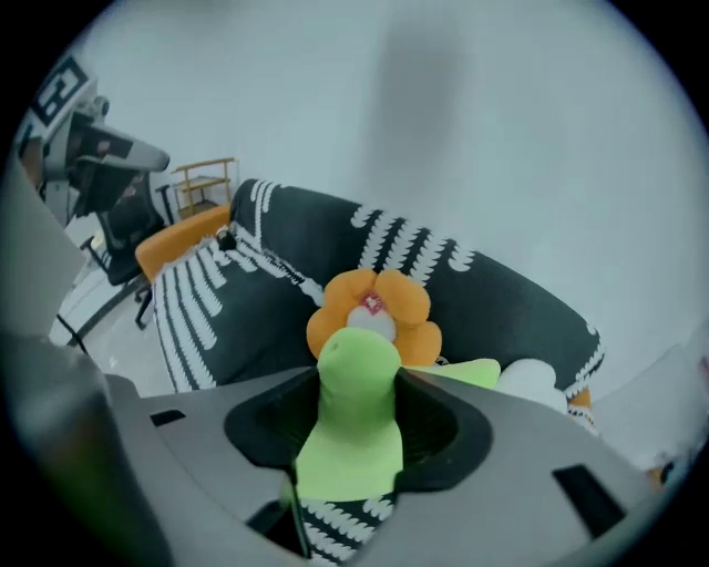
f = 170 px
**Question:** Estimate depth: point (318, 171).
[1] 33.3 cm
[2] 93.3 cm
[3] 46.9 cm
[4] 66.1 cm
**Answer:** 3

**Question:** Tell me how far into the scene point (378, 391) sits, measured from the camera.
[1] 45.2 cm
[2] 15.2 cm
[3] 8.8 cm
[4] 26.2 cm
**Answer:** 3

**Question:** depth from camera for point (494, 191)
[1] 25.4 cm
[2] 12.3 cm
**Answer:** 1

